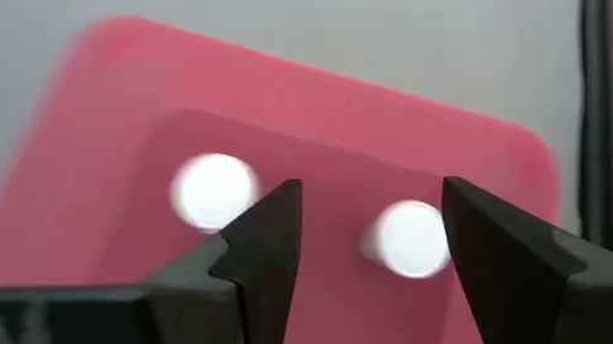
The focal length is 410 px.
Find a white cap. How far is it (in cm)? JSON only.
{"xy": [215, 183], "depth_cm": 13.5}
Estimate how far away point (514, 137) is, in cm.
21.1
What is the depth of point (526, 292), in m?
0.068
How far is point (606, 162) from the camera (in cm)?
20.7
